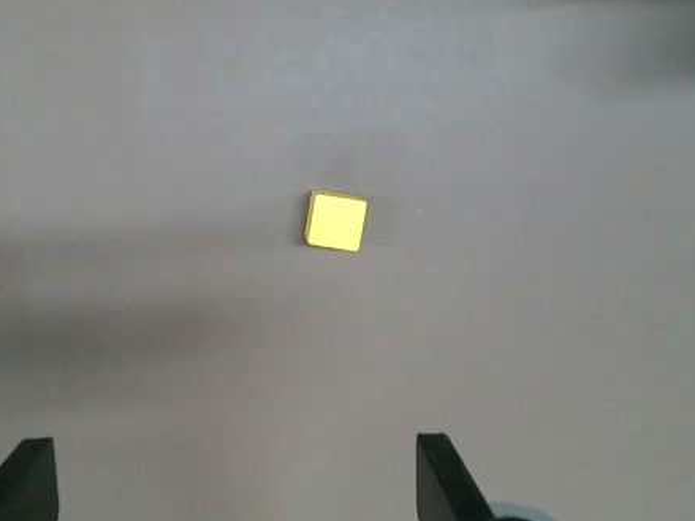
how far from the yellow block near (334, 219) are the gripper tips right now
The fingertips are 43.6 centimeters from the yellow block near (334, 219).
